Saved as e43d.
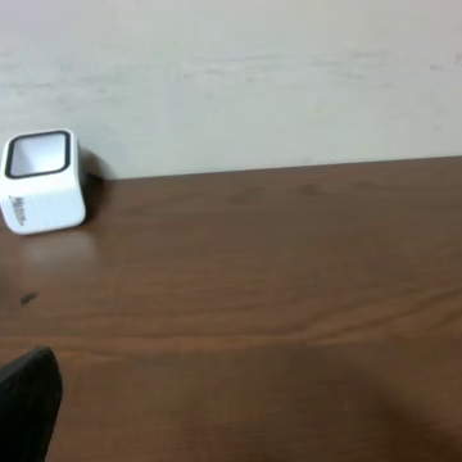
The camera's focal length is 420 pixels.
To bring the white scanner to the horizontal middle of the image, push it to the right.
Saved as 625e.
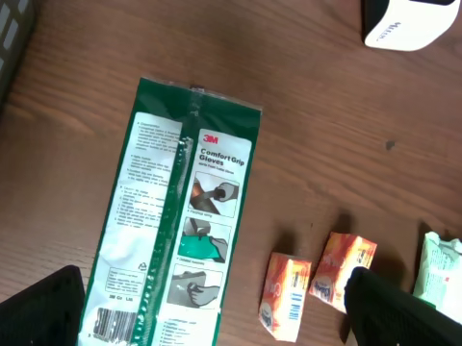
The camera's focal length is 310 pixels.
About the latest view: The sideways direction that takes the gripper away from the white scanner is left.
